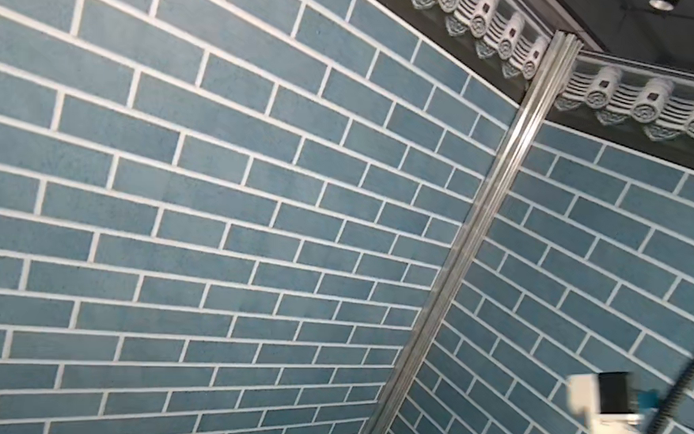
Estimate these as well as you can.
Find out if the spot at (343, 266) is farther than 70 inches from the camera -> No
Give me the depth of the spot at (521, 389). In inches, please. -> 34.5 inches
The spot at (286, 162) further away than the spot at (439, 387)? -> No
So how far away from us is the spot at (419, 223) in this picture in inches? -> 35.4 inches
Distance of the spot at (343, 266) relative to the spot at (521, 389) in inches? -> 14.3 inches
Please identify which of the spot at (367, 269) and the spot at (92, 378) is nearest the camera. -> The spot at (92, 378)
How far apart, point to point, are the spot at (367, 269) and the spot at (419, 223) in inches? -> 4.5 inches
